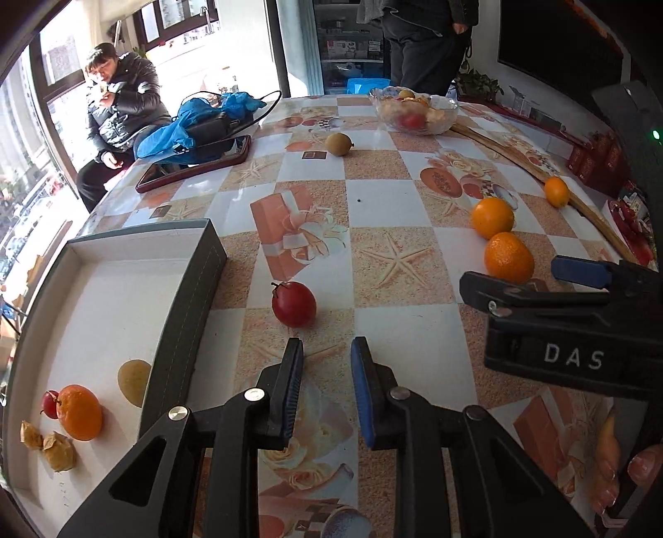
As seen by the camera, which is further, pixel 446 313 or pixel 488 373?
pixel 446 313

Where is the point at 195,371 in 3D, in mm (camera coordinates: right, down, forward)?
(-75, 51, 126)

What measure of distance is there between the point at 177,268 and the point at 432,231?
192mm

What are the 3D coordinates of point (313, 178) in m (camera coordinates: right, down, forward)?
(-0.012, -0.097, 0.224)

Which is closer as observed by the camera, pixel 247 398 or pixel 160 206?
pixel 247 398

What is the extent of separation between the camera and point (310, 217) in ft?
0.62

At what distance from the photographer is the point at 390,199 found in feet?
0.65

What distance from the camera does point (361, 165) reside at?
235mm

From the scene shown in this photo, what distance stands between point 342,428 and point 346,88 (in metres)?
1.81

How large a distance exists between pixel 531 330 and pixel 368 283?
3.87 inches

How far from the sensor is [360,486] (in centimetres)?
8.8

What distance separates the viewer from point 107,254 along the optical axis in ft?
0.57

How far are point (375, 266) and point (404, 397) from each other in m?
0.10

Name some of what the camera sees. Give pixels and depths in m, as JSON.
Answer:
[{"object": "small red fruit", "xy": [294, 304], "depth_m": 0.124}, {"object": "white tray", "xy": [137, 248], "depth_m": 0.169}]

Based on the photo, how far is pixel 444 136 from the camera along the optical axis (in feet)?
0.94

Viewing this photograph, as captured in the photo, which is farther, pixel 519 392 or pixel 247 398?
pixel 519 392

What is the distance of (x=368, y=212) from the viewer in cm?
19.1

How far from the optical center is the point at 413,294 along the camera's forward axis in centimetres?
14.6
